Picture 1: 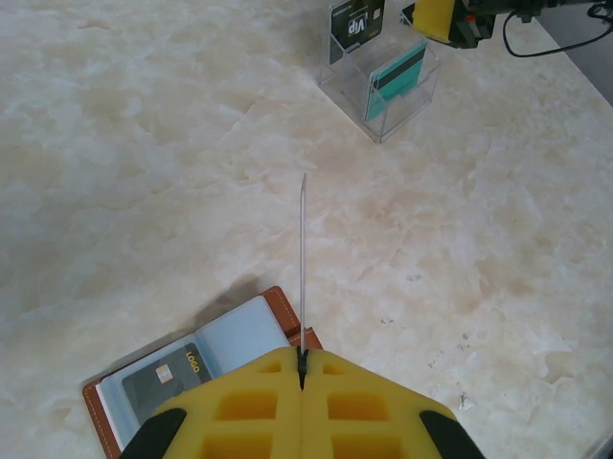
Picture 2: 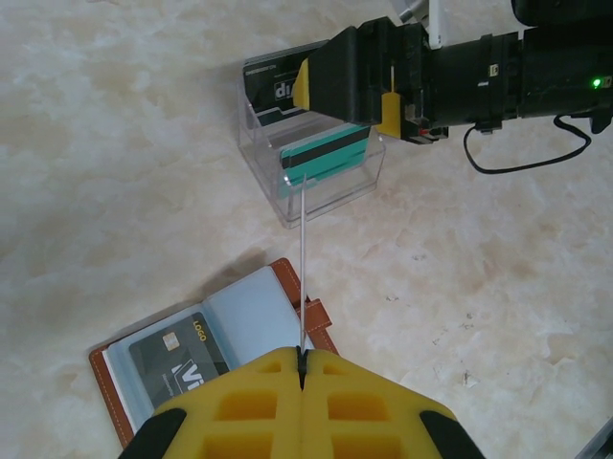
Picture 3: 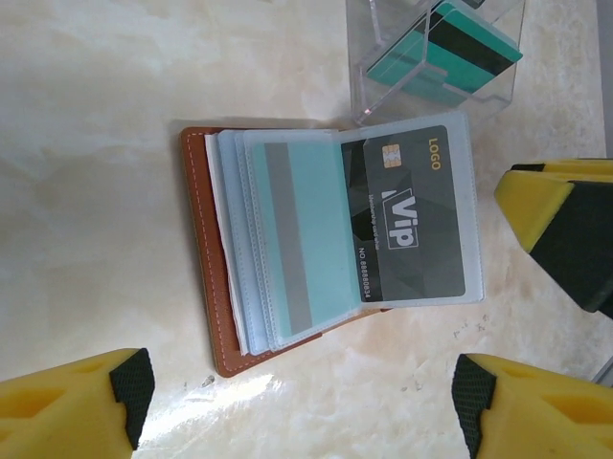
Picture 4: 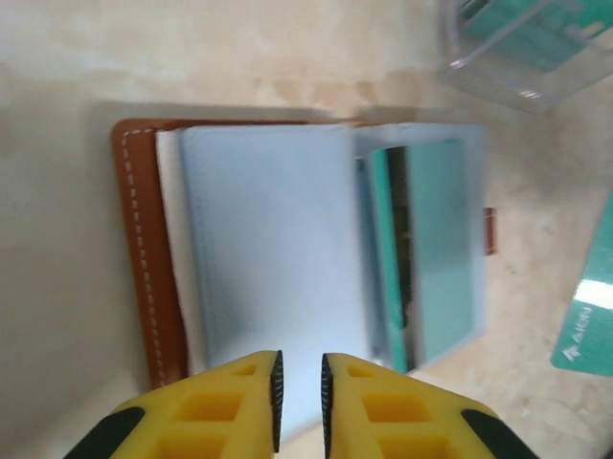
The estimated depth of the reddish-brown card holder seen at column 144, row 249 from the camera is 9.2 centimetres.
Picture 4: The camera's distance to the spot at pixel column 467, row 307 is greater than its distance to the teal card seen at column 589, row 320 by 4.9 centimetres.
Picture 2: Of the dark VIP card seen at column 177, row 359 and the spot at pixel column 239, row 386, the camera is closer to the spot at pixel column 239, row 386.
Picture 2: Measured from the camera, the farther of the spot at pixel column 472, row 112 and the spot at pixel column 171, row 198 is the spot at pixel column 171, row 198.
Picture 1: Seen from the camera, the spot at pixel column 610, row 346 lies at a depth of 37.9 centimetres.
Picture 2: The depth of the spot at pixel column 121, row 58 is 35.4 centimetres.
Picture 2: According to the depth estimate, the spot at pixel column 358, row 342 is 31.3 centimetres from the camera.
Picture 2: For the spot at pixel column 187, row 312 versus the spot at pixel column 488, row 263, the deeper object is the spot at pixel column 488, row 263.
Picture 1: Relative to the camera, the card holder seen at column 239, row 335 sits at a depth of 27.4 centimetres.
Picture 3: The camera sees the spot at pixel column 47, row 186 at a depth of 12.4 centimetres.
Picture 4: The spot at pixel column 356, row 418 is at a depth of 6.2 centimetres.
